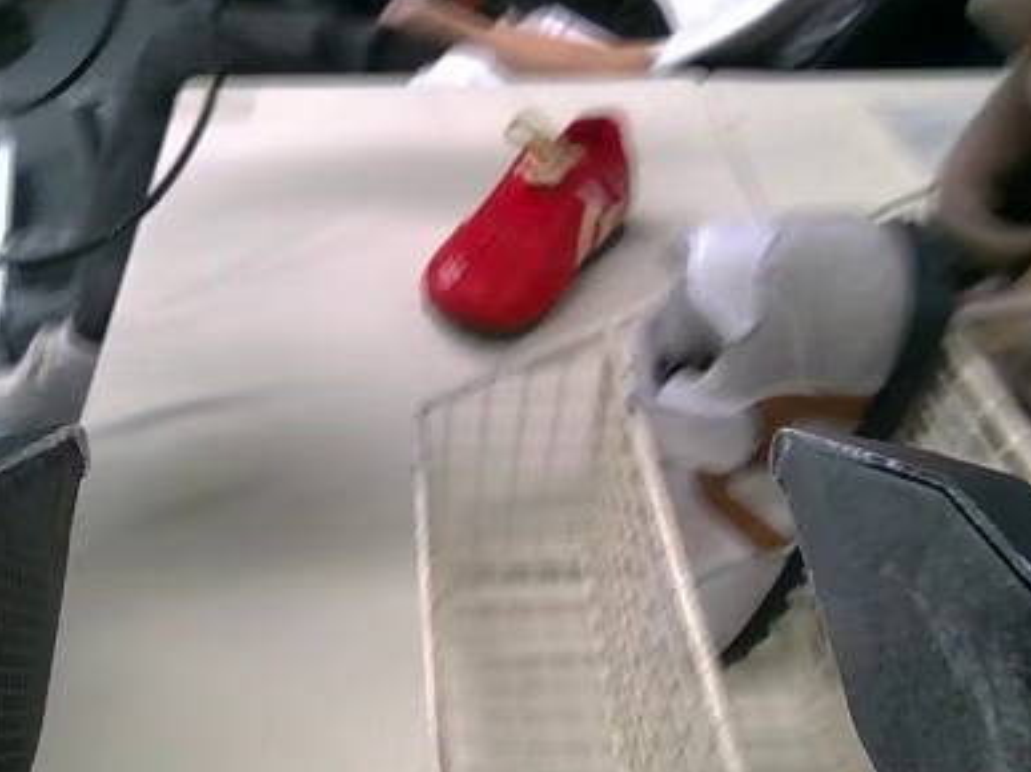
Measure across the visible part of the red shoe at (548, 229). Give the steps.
Actual size: about 6.5 cm
Edge pixels: (491, 195), (594, 256)
Size in pixels = sqrt((594 - 491)^2 + (256 - 195)^2) = 120 px
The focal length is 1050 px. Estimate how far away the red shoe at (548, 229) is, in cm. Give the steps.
Distance from the camera = focal length * actual size / size in pixels = 1050 * 6.5 / 120 = 56.9 cm
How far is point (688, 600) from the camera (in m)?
0.260
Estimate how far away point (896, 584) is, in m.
0.083
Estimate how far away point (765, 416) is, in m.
0.277
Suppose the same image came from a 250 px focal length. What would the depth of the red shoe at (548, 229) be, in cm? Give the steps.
Distance from the camera = focal length * actual size / size in pixels = 250 * 6.5 / 120 = 13.5 cm
